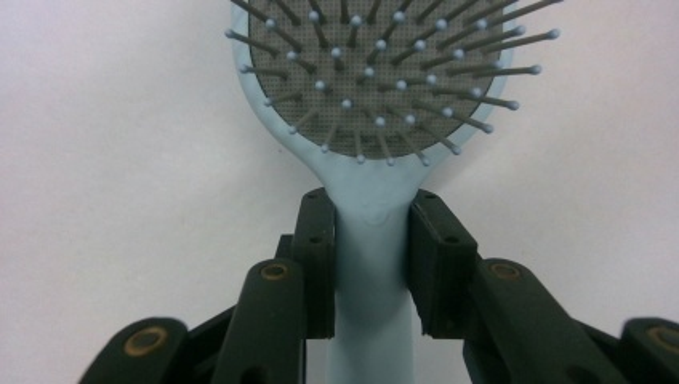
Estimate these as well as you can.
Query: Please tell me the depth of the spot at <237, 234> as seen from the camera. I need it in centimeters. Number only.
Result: 13.4
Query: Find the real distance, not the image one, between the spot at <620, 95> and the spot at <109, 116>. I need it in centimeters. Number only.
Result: 19.9
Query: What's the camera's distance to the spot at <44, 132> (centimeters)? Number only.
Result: 13.2
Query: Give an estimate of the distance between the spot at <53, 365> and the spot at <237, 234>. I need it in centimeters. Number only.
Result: 8.7
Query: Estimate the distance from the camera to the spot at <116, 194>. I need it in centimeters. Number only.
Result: 13.3
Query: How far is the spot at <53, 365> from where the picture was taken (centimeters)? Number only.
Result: 13.3
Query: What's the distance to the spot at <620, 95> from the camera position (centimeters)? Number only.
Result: 13.5
